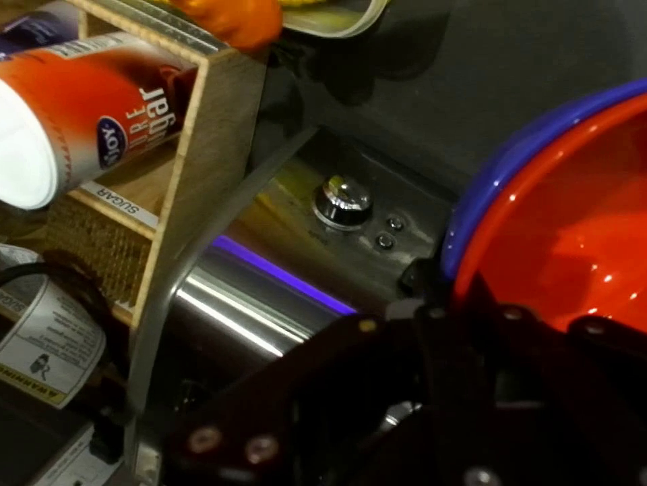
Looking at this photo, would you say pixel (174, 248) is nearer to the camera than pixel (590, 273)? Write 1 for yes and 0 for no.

0

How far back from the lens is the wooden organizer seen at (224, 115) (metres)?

Approximately 0.364 m.

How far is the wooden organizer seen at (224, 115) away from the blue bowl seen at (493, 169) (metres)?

Approximately 0.264 m.

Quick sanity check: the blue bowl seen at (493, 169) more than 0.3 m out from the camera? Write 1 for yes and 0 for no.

0

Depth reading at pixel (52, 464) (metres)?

Approximately 0.409 m.

